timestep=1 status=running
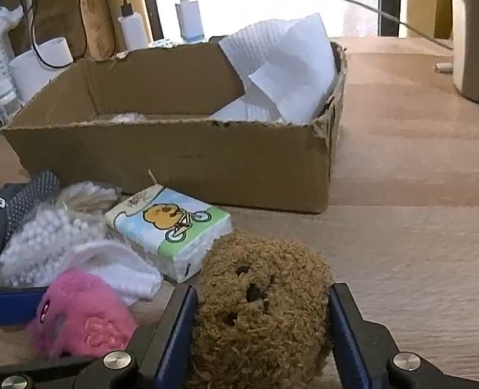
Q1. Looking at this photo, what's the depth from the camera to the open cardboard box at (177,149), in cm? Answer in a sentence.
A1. I'd say 20.5 cm.

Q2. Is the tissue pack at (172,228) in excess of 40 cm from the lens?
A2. no

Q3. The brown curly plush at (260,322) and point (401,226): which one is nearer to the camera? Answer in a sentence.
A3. I'd say the brown curly plush at (260,322).

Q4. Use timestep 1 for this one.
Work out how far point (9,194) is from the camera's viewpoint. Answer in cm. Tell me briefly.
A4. Around 23.1 cm.

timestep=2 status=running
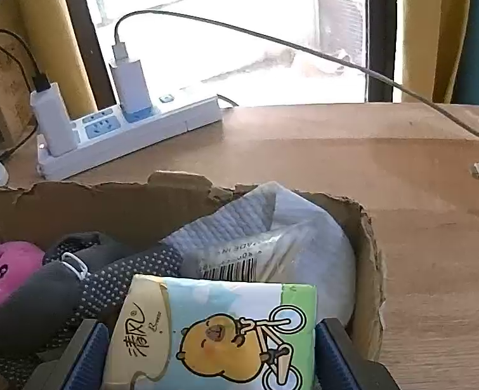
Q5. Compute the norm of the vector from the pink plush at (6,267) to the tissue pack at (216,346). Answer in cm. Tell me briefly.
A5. About 16.6 cm.

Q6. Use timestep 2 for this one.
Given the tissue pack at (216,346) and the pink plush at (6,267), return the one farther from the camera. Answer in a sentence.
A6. The farther one is the pink plush.

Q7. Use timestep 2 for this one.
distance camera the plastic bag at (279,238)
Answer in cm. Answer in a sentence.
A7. I'd say 16.5 cm.

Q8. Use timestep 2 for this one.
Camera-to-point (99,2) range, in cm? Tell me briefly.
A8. Somewhere near 184.6 cm.

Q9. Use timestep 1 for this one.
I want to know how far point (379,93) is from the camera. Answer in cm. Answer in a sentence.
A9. Point (379,93) sits about 32.4 cm away.

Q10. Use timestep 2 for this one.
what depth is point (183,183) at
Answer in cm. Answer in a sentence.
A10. Its depth is about 19.9 cm.

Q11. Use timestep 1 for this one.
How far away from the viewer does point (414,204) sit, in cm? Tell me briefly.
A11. Roughly 21.1 cm.

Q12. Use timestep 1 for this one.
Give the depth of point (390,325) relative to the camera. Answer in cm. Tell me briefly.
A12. Approximately 15.5 cm.

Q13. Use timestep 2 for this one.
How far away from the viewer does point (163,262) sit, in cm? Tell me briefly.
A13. Estimated at 19.9 cm.

